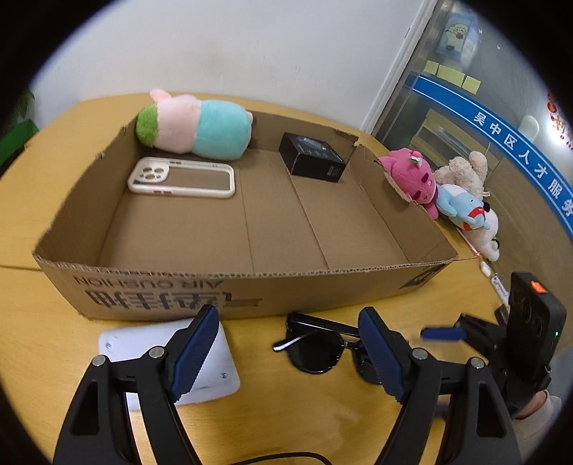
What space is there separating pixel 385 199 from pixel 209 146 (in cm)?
31.4

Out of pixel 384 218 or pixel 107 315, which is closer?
pixel 107 315

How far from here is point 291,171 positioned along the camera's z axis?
0.36 meters

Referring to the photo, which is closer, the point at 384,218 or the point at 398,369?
the point at 398,369

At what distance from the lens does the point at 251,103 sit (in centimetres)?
65.8

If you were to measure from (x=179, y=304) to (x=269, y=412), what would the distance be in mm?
111

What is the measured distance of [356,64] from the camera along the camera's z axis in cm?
65.3

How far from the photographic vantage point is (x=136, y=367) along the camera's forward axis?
5.9 centimetres

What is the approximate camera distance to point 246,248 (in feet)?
0.77

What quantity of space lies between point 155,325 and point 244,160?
0.990ft

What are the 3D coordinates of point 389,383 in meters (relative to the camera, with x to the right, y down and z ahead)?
(0.039, 0.053, 0.066)

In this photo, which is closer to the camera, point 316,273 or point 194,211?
point 316,273

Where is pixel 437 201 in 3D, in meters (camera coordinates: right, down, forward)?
(0.401, -0.123, 0.485)

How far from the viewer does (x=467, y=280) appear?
1.238 ft

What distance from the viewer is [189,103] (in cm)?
24.0

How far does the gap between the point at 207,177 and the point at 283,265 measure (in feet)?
0.56

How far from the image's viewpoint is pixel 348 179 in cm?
43.9
